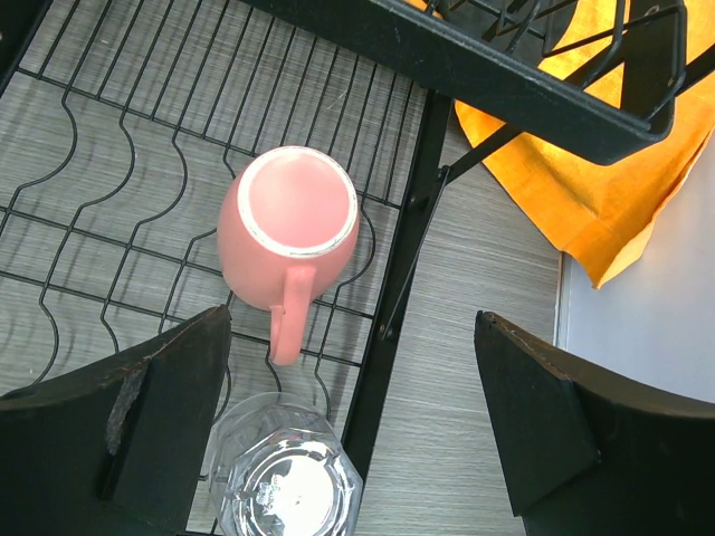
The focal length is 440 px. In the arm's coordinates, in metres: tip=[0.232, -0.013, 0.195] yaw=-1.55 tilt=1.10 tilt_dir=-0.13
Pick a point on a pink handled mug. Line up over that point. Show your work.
Pink handled mug: at (288, 226)
Going straight down, the gripper lands at: (306, 333)
Error right in the picture ≈ -0.016 m
Error up in the picture ≈ 0.048 m
Picture right, in the arm's axes = (cos(yaw), sin(yaw)) = (cos(-1.55), sin(-1.55)) = (0.021, -1.000)
Picture up, in the arm's axes = (-sin(yaw), cos(yaw)) = (1.000, 0.021)
Move = error right × picture right + error up × picture up = -0.016 × (0.021, -1.000) + 0.048 × (1.000, 0.021) = (0.048, 0.017) m
Goal = tip + move = (0.232, -0.013) + (0.048, 0.017) = (0.280, 0.004) m
Distance to move = √(0.048² + 0.017²) = 0.051 m
Already lined up (within 0.02 m)? 0.051 ≥ 0.02, so no
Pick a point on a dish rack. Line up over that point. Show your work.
Dish rack: at (137, 105)
Going straight down, the gripper lands at: (306, 333)
Error right in the picture ≈ -0.114 m
Error up in the picture ≈ 0.162 m
Picture right, in the arm's axes = (cos(yaw), sin(yaw)) = (cos(-1.55), sin(-1.55)) = (0.021, -1.000)
Picture up, in the arm's axes = (-sin(yaw), cos(yaw)) = (1.000, 0.021)
Move = error right × picture right + error up × picture up = -0.114 × (0.021, -1.000) + 0.162 × (1.000, 0.021) = (0.160, 0.117) m
Goal = tip + move = (0.232, -0.013) + (0.160, 0.117) = (0.392, 0.104) m
Distance to move = √(0.160² + 0.117²) = 0.198 m
Already lined up (within 0.02 m)? 0.198 ≥ 0.02, so no
